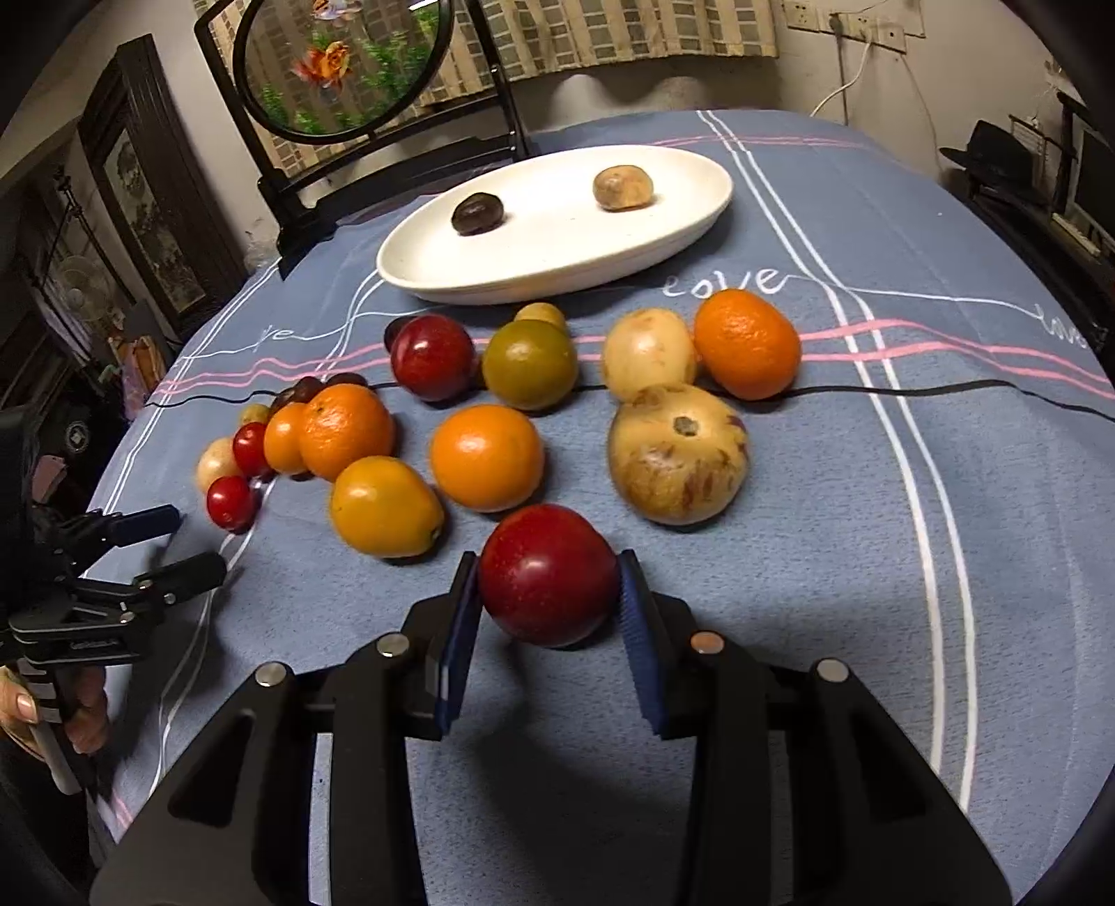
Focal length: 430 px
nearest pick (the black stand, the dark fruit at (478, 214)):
The dark fruit.
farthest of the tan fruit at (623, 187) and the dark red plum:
The tan fruit.
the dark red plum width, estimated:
1.4 in.
